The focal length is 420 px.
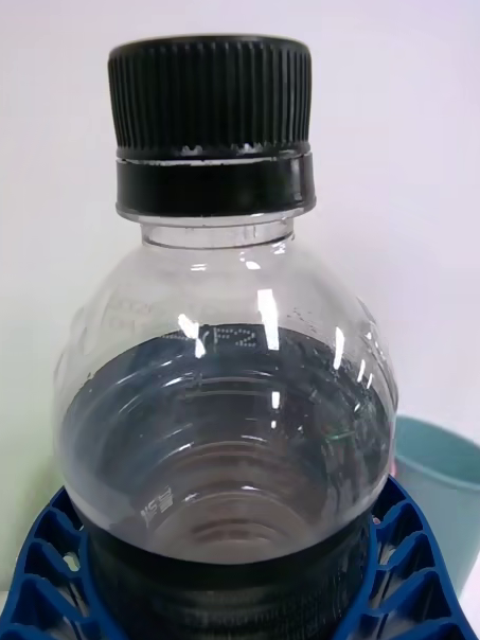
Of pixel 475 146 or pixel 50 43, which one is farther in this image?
pixel 475 146

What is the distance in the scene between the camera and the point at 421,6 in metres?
0.455

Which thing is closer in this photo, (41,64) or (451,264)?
(41,64)

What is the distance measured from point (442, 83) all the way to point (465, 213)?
0.167 metres

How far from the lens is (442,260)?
1.865 feet

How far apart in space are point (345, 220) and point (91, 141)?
286mm

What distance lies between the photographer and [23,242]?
0.354 metres

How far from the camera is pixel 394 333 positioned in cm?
57.0

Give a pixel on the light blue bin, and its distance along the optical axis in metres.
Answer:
[447,491], 0.437 metres

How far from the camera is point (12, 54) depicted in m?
0.319

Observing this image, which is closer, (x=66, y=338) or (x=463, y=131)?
(x=66, y=338)

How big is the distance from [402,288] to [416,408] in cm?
20.1

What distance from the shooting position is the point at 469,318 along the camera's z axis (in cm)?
62.6

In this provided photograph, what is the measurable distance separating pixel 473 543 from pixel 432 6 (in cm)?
59.1

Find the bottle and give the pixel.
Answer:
(220, 426)

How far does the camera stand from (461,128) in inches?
20.53

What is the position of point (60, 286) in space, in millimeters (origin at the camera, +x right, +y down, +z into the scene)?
(-162, -30, 375)

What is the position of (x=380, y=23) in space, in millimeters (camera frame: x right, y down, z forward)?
(150, -315, 441)

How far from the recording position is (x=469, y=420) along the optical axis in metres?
0.700
